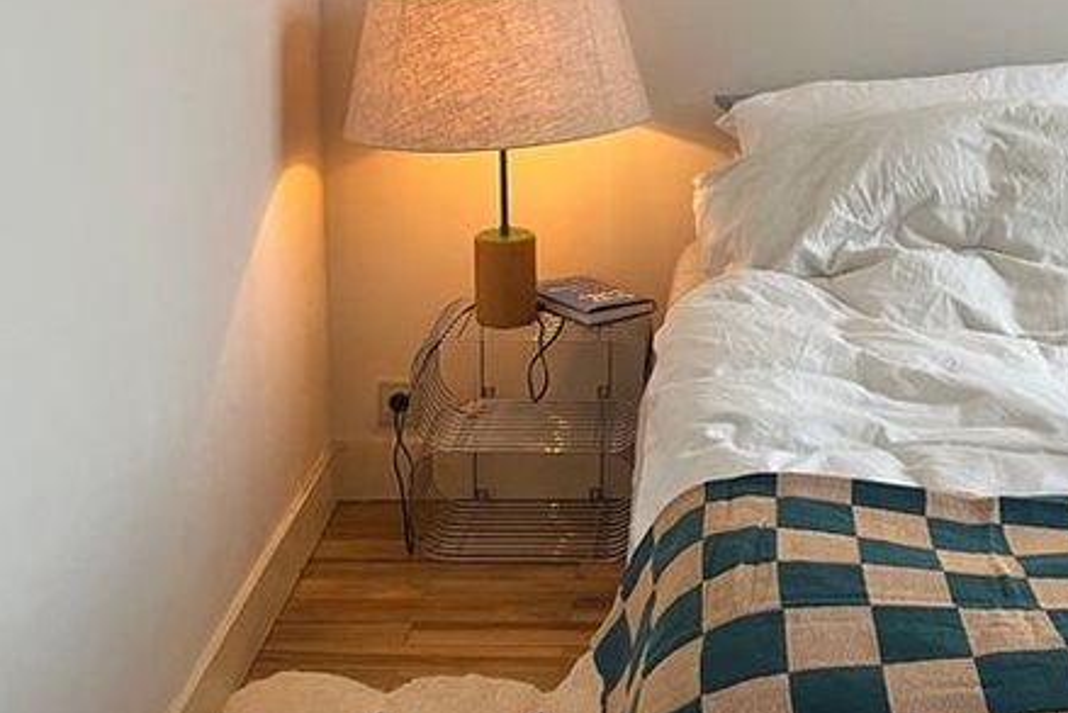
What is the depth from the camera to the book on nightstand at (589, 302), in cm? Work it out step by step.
Edges: (539, 283), (650, 316)
Real span parallel to the image plane ≈ 19.7 cm
Span in pixels = √((650 - 539)² + (316 - 283)²) = 116 px
Focal length ≈ 1860 px
Distance from the camera = focal length × real span / span in pixels = 1860 × 19.7 / 116 = 315.9 cm
